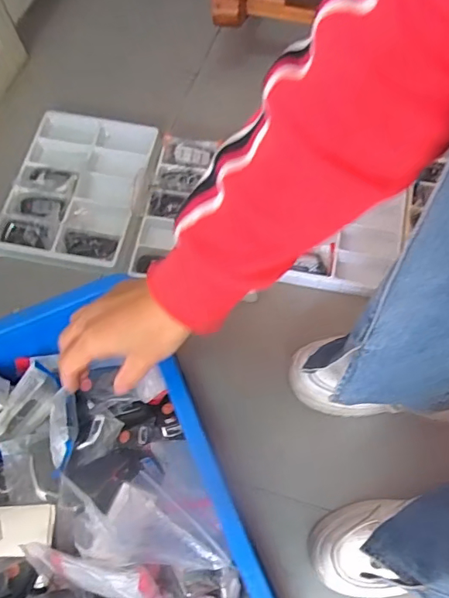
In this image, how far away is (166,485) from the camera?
1.443 ft

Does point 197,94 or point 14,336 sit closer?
point 14,336

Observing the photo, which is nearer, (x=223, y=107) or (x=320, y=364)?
(x=320, y=364)

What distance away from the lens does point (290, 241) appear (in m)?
0.309

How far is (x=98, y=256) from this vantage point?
0.649m

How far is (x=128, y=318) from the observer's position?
0.341 meters

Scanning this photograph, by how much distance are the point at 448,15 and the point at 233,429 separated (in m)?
0.473

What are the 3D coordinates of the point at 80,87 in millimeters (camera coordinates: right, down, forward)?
(-215, -320, 803)

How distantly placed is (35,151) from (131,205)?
166 millimetres

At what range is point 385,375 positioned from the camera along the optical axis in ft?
1.315

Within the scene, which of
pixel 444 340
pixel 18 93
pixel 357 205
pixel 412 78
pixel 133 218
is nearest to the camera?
pixel 412 78

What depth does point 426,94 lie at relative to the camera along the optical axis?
0.822 ft

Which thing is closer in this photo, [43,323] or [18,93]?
[43,323]

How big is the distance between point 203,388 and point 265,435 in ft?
0.331

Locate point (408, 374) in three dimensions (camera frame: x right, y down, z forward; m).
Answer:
(0.167, 0.070, 0.396)

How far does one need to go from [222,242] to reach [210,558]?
288 millimetres

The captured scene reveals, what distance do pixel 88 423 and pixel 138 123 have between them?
1.487ft

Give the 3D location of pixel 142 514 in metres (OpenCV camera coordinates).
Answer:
(-0.074, 0.202, 0.416)

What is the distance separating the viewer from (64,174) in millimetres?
704

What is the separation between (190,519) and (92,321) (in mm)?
217

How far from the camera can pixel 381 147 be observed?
0.275m

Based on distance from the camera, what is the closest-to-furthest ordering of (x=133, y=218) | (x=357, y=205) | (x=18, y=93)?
1. (x=357, y=205)
2. (x=133, y=218)
3. (x=18, y=93)

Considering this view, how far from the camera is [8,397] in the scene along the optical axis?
0.473 meters
